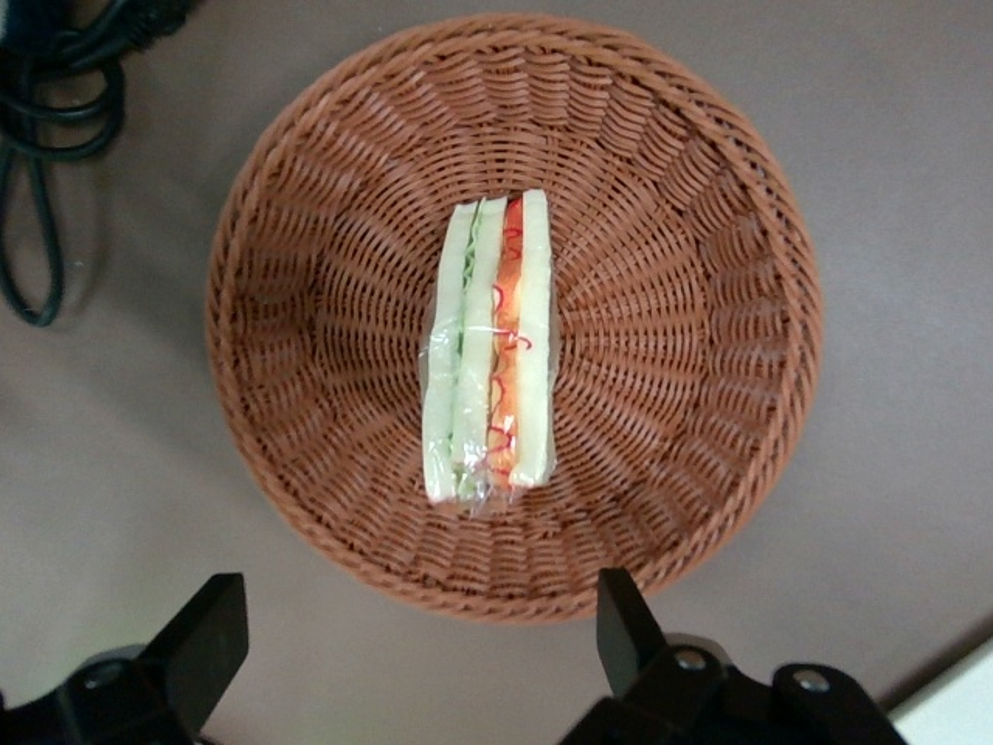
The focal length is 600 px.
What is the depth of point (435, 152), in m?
0.308
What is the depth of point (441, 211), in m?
0.314
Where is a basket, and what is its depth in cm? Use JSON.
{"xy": [688, 291], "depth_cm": 30.8}
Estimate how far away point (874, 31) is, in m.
0.285
